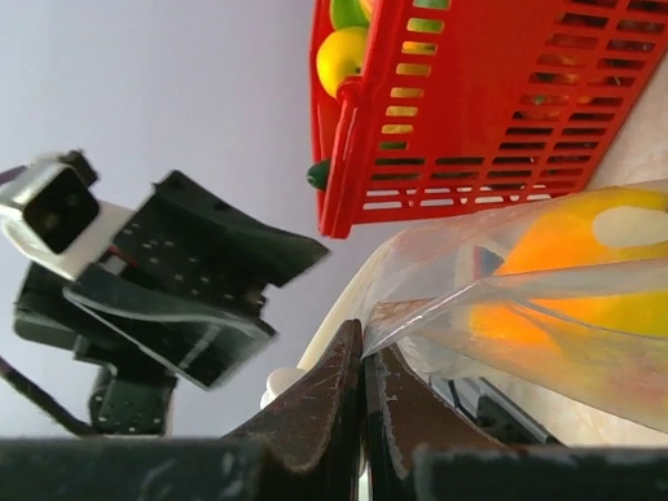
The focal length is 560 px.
**What's the depth to the point at x=244, y=5? Report lengths in cm. Just the number.**
79.3

**Find the distance between the point at x=244, y=5 and the point at x=408, y=58. Report lengths in cm. Just the number.**
51.1

**Out of the point at x=102, y=80 and the point at x=408, y=58, which is closer in?**
point at x=408, y=58

**depth from camera for the point at x=238, y=163
Report lengths in cm. Just the number.**
81.6

**Estimate the true distance between the point at x=513, y=12 and the point at x=444, y=207. Report lengths in cm. Just the number.**
17.6

**Camera distance of the point at x=444, y=207? Report lengths in cm. Just the number.**
48.2

